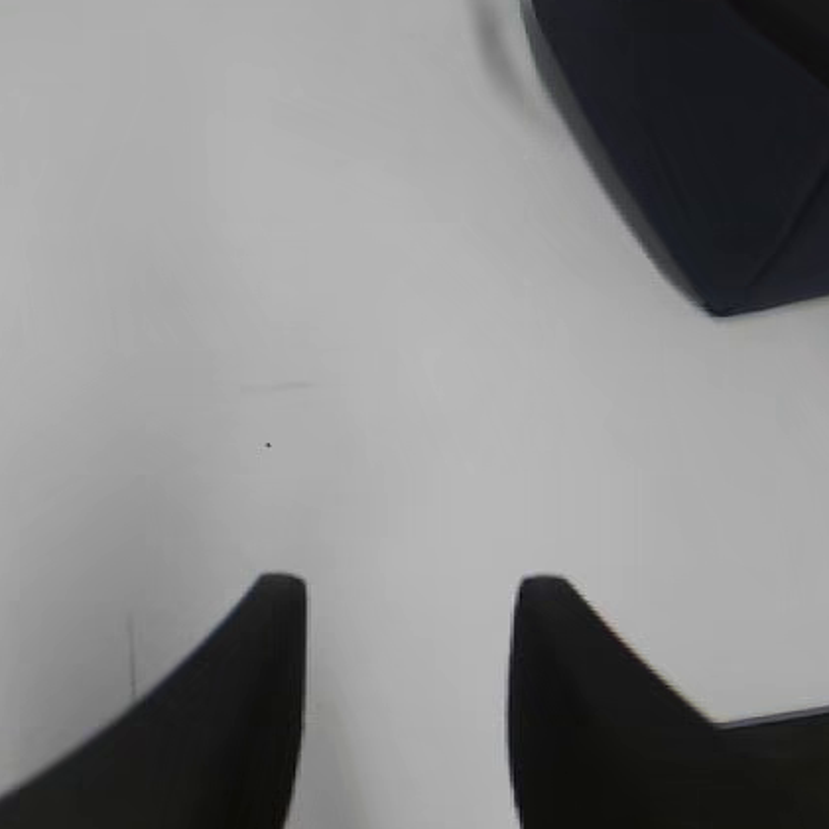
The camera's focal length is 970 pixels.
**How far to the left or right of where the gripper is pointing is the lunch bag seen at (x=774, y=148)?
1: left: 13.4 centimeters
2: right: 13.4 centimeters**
2

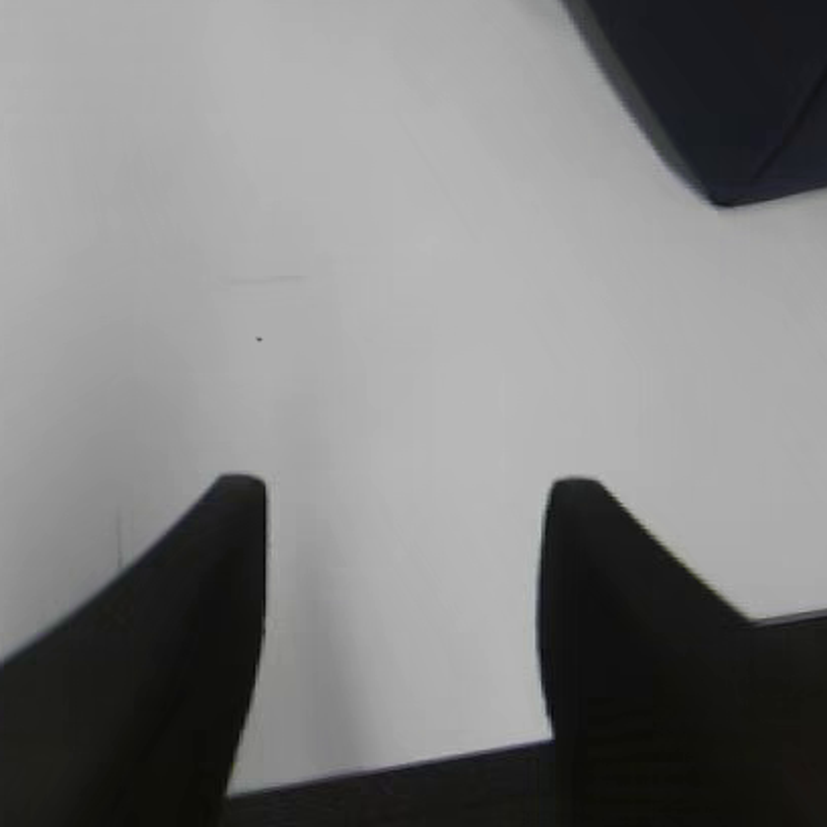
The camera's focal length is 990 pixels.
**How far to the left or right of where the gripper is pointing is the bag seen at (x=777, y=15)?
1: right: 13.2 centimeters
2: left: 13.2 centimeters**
1

